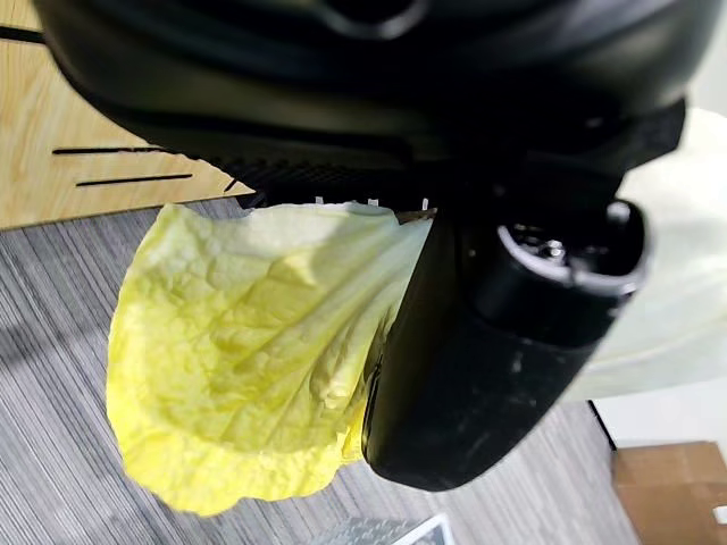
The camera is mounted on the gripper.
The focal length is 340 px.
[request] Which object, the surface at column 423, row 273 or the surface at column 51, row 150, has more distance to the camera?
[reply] the surface at column 51, row 150
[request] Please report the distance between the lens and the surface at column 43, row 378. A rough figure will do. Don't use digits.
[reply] fifty-six centimetres
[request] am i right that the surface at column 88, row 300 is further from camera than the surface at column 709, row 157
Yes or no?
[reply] yes
